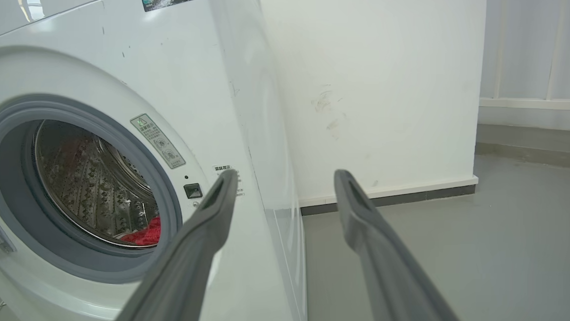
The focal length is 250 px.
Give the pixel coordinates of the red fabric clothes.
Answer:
[146,233]

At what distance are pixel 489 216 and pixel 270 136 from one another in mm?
869

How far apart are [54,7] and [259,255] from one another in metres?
0.40

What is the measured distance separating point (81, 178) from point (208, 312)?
0.50 meters

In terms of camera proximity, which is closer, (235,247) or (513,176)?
(235,247)

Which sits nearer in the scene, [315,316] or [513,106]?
[315,316]

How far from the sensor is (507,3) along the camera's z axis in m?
1.16

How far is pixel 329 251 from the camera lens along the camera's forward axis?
2.838 feet

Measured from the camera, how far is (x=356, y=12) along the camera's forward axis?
79.3cm

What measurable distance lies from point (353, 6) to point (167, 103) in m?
0.74

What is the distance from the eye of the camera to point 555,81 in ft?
3.73

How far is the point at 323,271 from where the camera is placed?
2.585ft

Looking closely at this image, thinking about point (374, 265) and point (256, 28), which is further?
point (256, 28)

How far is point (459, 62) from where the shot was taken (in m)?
0.83

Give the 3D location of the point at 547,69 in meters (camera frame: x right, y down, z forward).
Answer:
(1.268, -0.442, 1.147)

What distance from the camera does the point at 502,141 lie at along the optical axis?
4.070 ft

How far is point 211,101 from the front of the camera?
28.5cm

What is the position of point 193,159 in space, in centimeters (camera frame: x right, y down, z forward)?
(-12.5, -0.1, 33.8)
